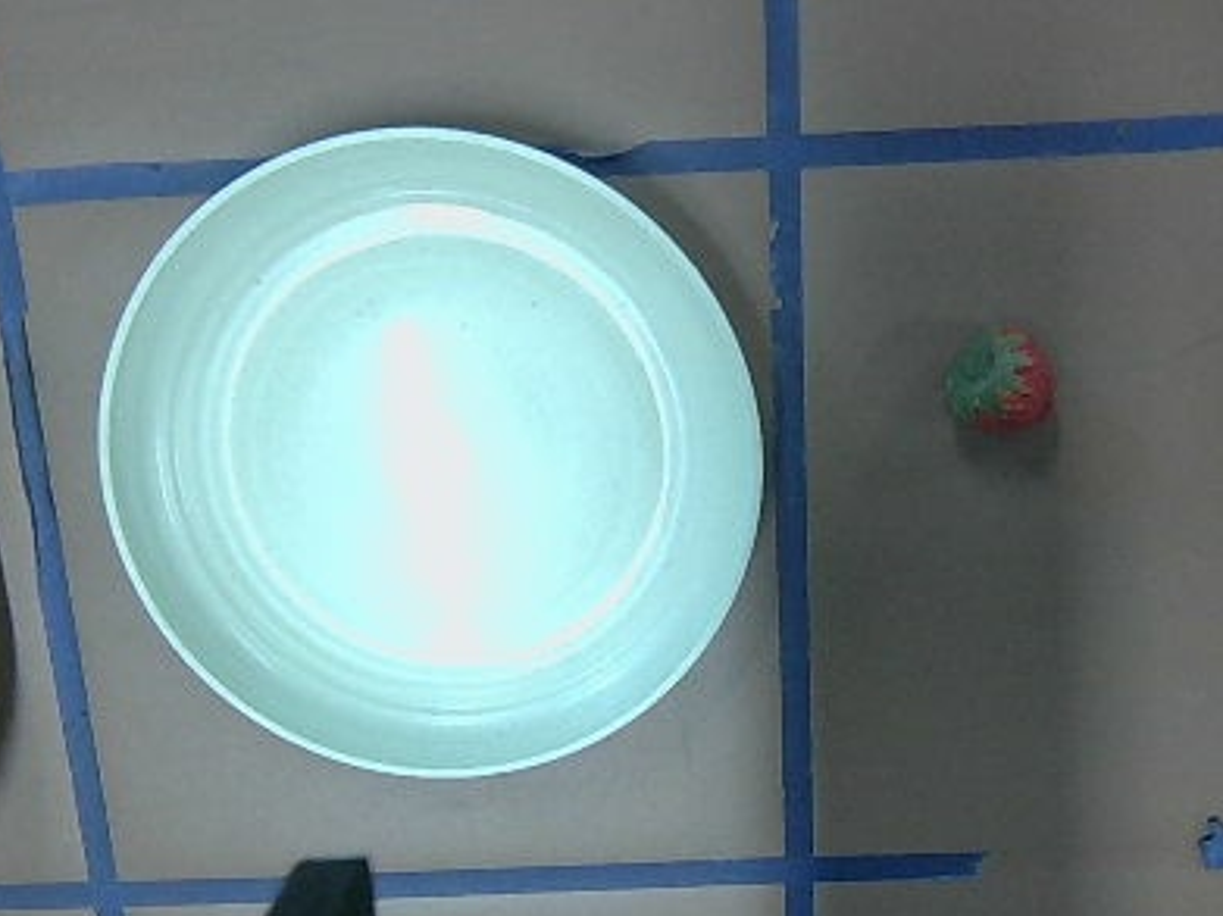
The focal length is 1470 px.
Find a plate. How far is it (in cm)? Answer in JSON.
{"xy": [426, 407], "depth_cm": 44.9}
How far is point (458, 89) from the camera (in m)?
0.43
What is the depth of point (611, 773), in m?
0.49
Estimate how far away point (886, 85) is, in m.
0.43
